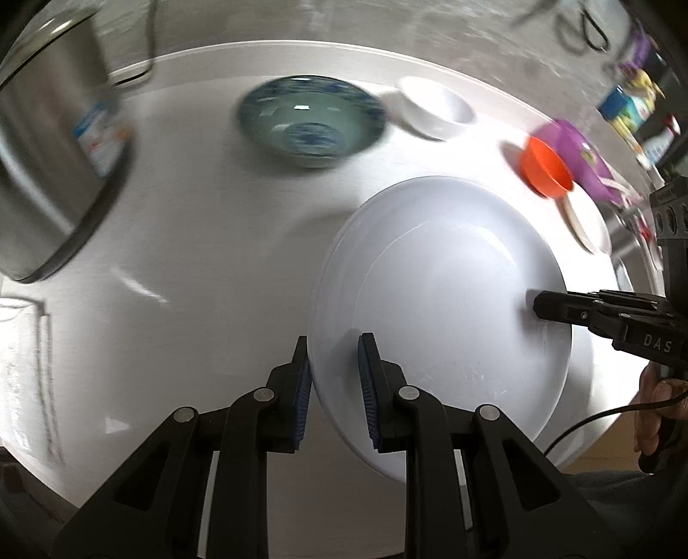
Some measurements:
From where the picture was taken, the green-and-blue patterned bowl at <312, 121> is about 10.3 inches away.
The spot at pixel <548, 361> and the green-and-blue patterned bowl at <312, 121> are 12.5 inches apart.
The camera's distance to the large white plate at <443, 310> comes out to 5.4 inches.
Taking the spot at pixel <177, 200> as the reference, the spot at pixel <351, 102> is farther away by 1.5 inches.
